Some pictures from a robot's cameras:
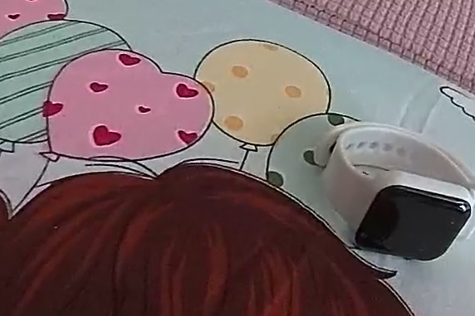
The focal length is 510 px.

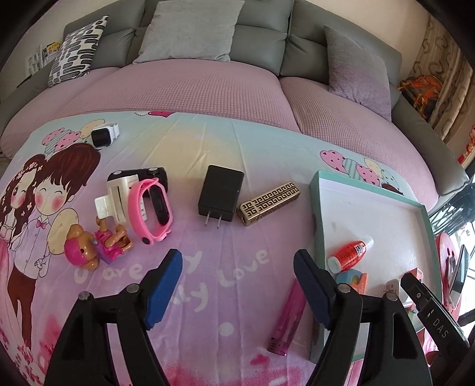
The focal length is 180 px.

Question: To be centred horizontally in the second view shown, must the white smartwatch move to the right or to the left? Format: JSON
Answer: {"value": "right"}

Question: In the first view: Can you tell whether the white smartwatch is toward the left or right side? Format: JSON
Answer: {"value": "right"}

